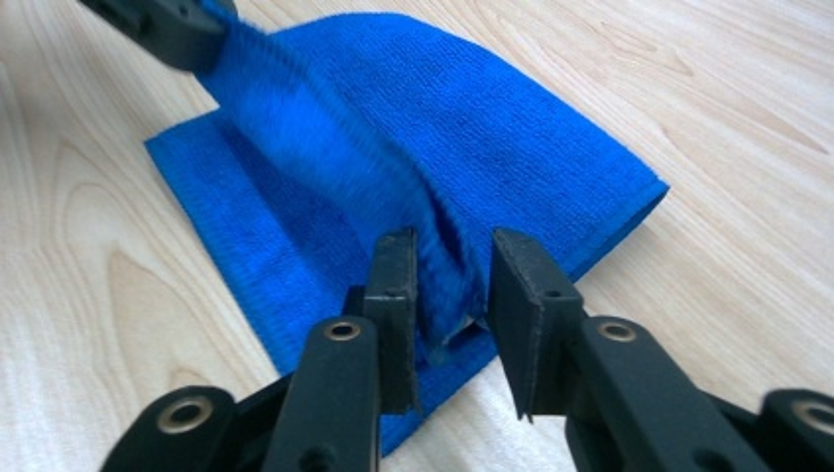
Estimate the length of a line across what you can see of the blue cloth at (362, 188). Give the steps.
Actual span ≈ 14.2 cm
Edge pixels: (243, 308), (494, 56)
Span in the image = √((494 − 243)² + (308 − 56)²) = 356 px
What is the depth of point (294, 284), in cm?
14.4
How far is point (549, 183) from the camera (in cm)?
15.3
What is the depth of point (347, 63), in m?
0.184
